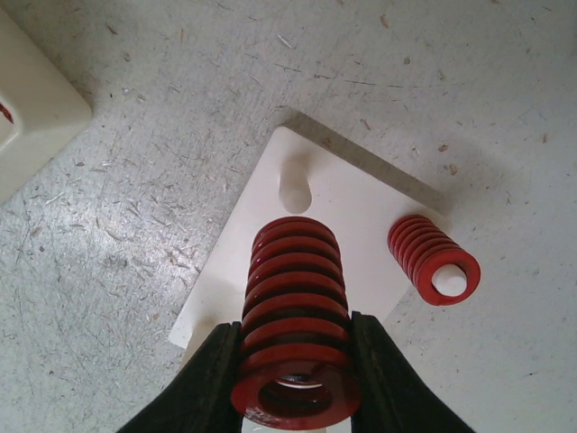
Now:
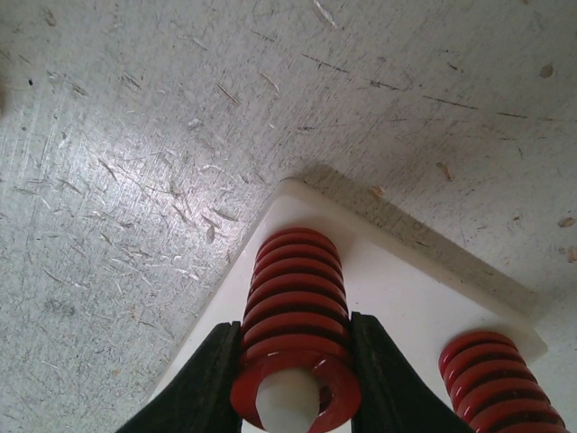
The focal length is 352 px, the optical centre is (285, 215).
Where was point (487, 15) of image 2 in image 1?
[369, 35]
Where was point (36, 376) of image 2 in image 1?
[91, 331]
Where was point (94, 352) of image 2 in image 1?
[139, 299]
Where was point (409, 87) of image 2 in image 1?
[336, 76]
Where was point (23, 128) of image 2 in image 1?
[103, 126]
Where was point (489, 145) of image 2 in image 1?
[387, 105]
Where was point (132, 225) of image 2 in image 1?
[172, 186]
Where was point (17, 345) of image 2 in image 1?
[79, 302]
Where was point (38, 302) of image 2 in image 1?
[99, 260]
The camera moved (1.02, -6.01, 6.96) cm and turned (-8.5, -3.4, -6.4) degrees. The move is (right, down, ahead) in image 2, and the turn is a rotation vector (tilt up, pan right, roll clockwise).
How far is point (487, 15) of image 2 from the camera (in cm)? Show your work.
Match in image 1: (369, 35)
Lens distortion: small
Corrected for the turn = (369, 35) rotated by (8.5, 3.4, 6.4) degrees = (425, -28)
Parallax in x = 425 - 487 = -62 px
Pixels from centre = 425 - 285 = 140 px
Depth = (focal length * move right - pixels from centre * move ahead) / parallax = (352 * 1.02 - 140 * 6.96) / (-62) = (359.04 - 974.4) / (-62) = -615.36 / (-62) = 9.9 cm
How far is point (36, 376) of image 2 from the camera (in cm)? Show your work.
Match in image 1: (91, 331)
Lens distortion: small
Corrected for the turn = (91, 331) rotated by (8.5, 3.4, 6.4) degrees = (115, 253)
Parallax in y = 253 - 376 = -123 px
Pixels from centre = 253 - 215 = 38 px
Depth = (focal length * move down - pixels from centre * move ahead) / parallax = (352 * (-6.01) - 38 * 6.96) / (-123) = (-2115.52 - 264.48) / (-123) = -2380 / (-123) = 19.3 cm
